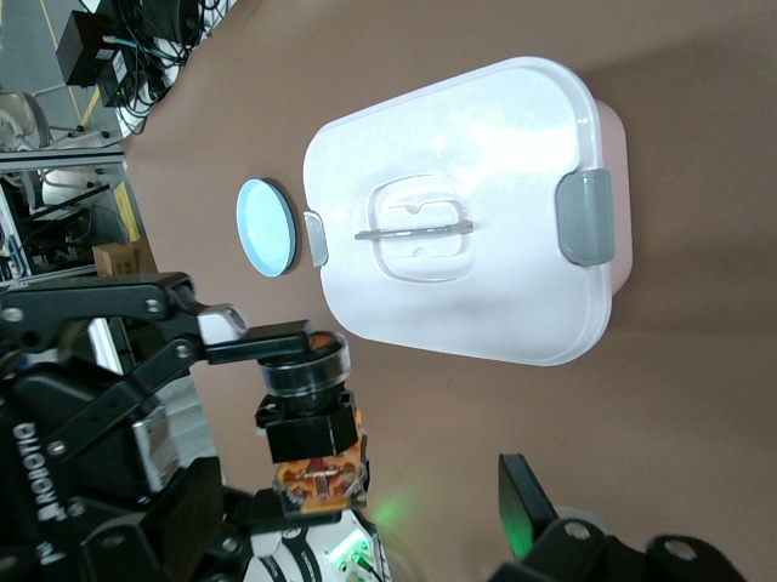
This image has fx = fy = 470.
distance from fingertips to the switch seen at (312, 438): 5.1 cm.
